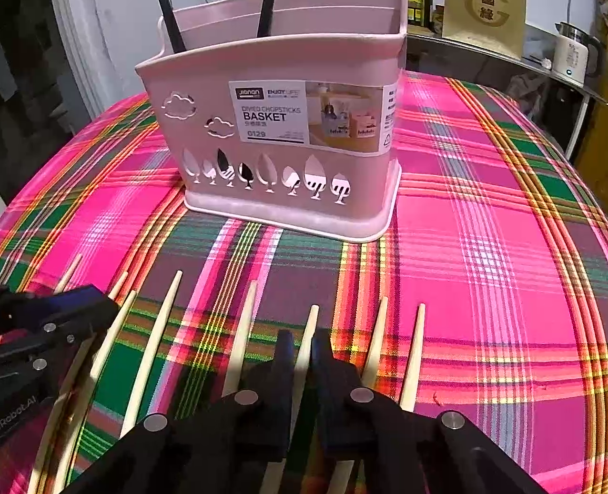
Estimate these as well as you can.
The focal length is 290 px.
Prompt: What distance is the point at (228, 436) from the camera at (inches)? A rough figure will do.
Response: 2 in

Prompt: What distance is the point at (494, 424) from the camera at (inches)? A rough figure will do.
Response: 3 in

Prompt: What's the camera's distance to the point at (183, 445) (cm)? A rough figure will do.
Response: 6 cm

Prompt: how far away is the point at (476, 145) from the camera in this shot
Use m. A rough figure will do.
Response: 0.23 m

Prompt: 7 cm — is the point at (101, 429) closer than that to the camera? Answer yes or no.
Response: no

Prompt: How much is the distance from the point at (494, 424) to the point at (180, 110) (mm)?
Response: 220 mm

